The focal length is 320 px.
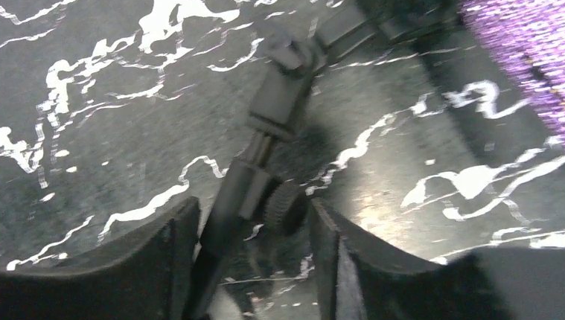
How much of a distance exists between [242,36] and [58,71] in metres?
0.11

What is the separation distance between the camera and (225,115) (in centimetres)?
17.8

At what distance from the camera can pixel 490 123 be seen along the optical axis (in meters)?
0.16

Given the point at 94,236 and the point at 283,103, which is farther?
the point at 94,236

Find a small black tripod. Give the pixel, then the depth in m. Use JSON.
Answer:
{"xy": [274, 110], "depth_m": 0.129}

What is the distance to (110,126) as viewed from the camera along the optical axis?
185 millimetres

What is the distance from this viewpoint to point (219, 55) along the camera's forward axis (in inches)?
7.01

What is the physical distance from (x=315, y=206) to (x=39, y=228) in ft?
0.58

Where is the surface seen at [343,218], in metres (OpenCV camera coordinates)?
(0.021, 0.020, 0.111)

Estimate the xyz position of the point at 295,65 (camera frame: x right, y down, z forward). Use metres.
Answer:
(0.005, -0.036, 0.126)

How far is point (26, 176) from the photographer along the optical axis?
0.19 metres

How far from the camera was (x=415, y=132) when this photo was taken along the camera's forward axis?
0.551 feet

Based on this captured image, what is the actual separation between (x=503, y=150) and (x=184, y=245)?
0.519 ft

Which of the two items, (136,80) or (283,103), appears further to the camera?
(136,80)

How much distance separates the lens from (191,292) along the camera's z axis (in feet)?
0.44

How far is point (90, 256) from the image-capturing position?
79 mm

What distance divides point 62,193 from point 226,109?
113mm

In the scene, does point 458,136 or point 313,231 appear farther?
point 458,136
